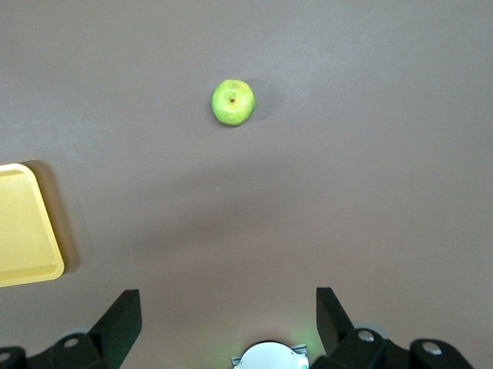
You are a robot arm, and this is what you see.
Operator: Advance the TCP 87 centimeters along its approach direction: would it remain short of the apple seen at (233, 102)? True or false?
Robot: False
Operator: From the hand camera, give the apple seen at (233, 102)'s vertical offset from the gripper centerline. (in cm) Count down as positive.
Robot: -16.4
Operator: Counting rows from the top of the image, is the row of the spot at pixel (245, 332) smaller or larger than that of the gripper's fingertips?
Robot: Larger
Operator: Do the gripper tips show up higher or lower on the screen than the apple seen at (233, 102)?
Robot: Lower
